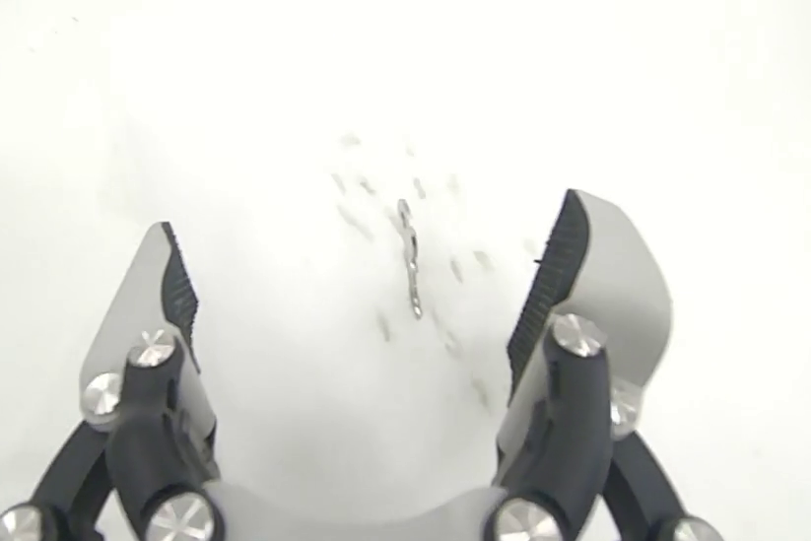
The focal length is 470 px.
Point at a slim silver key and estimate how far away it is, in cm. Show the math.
Position in the image: (403, 209)
Endpoints: (403, 199), (420, 317)
Span in the image = sqrt((420 - 403)^2 + (317 - 199)^2) = 119 px
Real span: about 3.9 cm
Depth = focal length * real span / span in the image = 470 * 3.9 / 119 = 15.4 cm
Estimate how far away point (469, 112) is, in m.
0.17
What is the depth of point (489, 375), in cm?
13.7
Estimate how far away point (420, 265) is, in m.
0.15
